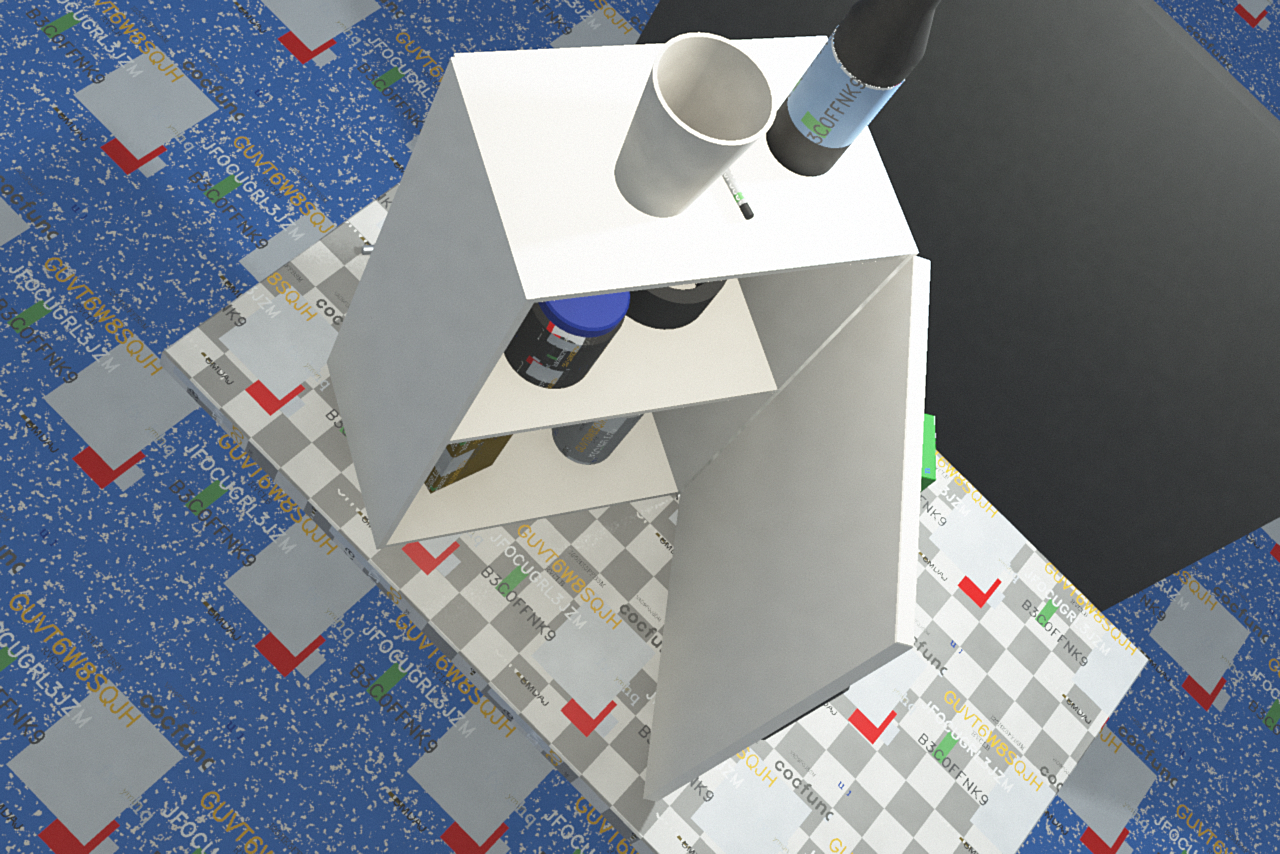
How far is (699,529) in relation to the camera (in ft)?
5.06

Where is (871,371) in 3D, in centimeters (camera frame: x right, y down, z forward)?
(17.8, -4.3, 124.2)

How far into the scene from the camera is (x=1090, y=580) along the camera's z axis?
210.0 centimetres

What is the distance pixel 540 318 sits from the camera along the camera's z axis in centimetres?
126.6

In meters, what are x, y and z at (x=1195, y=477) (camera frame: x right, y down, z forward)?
(0.645, 0.059, 1.878)

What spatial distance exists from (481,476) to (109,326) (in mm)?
1101

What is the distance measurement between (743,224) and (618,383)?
24.1cm

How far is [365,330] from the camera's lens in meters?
1.43

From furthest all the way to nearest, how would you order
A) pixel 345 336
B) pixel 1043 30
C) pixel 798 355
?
pixel 1043 30
pixel 345 336
pixel 798 355

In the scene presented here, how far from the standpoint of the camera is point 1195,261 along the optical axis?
66.80 inches

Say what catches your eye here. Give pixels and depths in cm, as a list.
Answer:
- cup (706, 103): 113.4 cm

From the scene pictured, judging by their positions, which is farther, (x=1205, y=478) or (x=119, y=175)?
(x=119, y=175)

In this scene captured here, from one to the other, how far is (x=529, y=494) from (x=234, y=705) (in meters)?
0.89

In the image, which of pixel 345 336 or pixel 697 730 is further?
pixel 345 336

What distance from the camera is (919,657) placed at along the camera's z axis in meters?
1.66

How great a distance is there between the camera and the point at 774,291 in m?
1.41

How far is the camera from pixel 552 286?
1.10m

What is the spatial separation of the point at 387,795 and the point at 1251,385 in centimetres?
128.2
